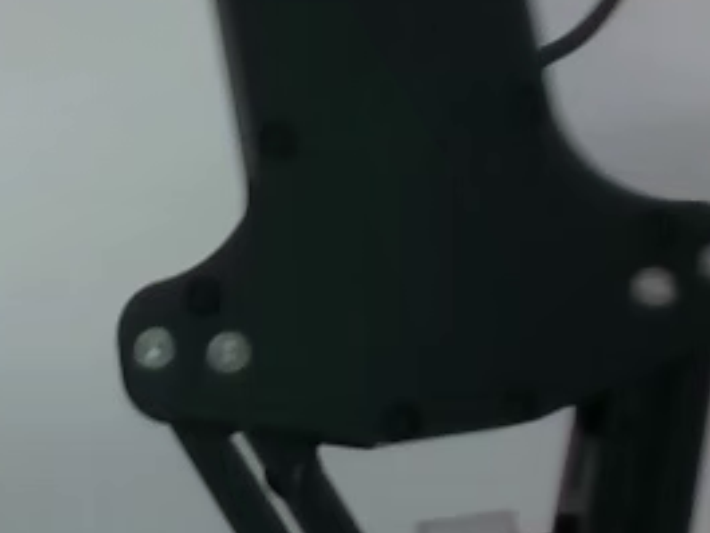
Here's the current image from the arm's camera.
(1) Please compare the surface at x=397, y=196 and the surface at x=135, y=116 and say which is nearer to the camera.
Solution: The surface at x=397, y=196 is the nearer one.
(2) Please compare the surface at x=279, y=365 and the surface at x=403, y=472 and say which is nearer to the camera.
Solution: The surface at x=279, y=365 is the nearer one.
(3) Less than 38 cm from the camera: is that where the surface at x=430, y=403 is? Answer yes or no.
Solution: yes
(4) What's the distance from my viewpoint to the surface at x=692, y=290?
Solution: 21.7 cm or so.
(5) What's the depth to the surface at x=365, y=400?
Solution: 21.5 cm.
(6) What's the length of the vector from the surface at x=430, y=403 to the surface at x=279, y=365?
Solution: 2.0 cm
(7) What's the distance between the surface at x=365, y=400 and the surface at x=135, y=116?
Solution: Best guess: 28.7 cm.
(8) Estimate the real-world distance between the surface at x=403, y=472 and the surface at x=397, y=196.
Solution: Close to 21.1 cm.
